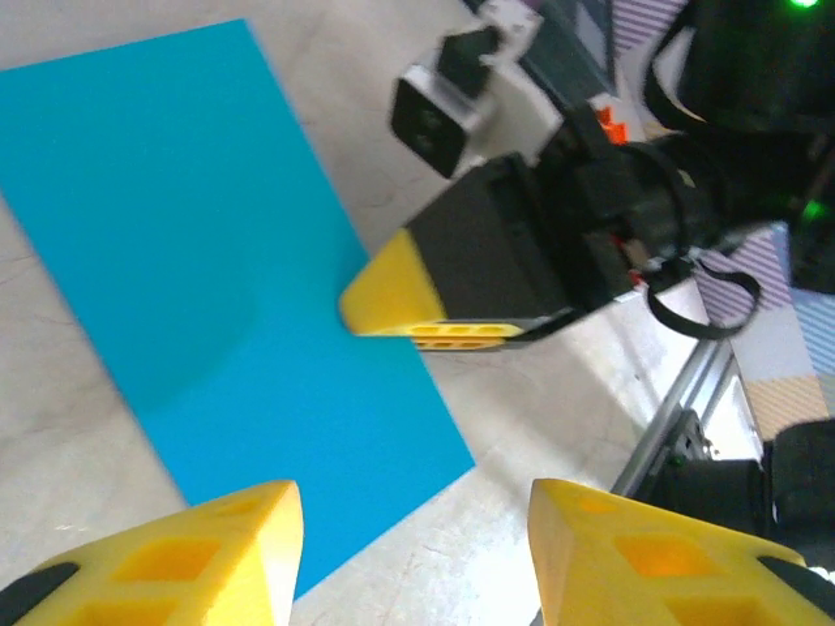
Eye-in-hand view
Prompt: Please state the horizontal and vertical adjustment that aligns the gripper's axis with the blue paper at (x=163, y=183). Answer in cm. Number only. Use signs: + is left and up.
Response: [8.4, 3.7]

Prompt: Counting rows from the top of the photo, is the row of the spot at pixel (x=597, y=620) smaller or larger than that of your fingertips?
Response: larger

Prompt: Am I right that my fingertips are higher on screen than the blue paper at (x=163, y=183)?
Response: no

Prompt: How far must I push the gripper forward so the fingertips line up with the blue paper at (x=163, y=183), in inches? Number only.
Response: 4.2

